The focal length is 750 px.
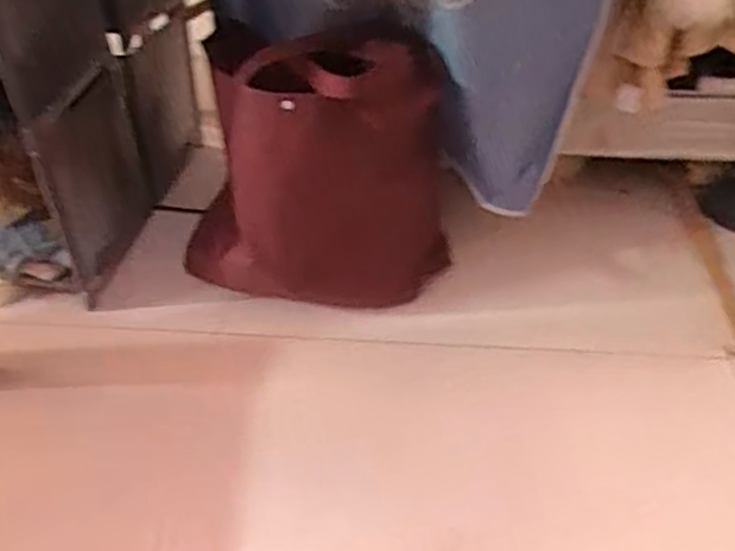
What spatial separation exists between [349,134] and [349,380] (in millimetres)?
371

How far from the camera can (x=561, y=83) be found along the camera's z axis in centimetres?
113.0

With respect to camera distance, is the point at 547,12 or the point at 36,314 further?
the point at 36,314

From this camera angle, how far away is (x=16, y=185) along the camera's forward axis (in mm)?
1232

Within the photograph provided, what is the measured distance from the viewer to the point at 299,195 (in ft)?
3.99

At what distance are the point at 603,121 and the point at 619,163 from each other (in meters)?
0.15

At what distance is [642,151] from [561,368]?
0.45 m

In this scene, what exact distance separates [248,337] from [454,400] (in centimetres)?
34.2

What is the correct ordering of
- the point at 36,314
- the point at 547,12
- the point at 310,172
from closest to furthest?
the point at 547,12, the point at 310,172, the point at 36,314

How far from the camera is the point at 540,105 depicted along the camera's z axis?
45.49 inches

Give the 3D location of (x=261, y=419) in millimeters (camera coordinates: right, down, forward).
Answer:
(-160, 218, 1140)

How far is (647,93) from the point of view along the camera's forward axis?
119.4cm

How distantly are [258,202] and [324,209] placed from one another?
0.11m

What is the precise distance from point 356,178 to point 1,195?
59.3 cm

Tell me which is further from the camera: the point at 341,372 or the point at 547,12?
the point at 341,372

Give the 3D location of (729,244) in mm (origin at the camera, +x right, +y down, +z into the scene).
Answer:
(658, -57, 1371)

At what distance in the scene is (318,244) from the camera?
1.29 metres

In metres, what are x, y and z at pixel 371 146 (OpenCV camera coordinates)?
(0.005, -0.192, 1.123)

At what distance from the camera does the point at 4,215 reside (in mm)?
1267

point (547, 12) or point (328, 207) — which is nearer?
point (547, 12)

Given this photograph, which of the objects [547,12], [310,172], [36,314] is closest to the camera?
[547,12]

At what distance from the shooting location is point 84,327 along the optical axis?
1290mm

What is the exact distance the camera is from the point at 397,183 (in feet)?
3.89
